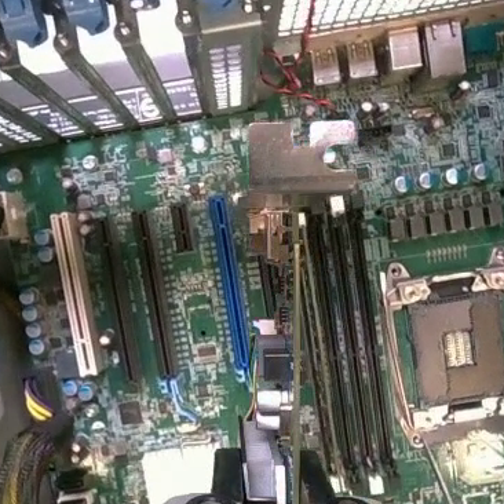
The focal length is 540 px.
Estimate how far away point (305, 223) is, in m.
0.270
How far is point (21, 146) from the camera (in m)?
0.282
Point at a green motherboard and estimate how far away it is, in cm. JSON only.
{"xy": [186, 321], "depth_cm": 29.4}
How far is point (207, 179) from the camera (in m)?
0.286
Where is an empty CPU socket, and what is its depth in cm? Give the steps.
Position in the image: (462, 350)
Endpoints: (448, 272), (472, 422)
Apparent span = √((472 − 448)² + (422 − 272)²) = 152 px
Physical span ≈ 8.2 cm
Depth = focal length × physical span / apparent span = 540 × 8.2 / 152 = 29.1 cm
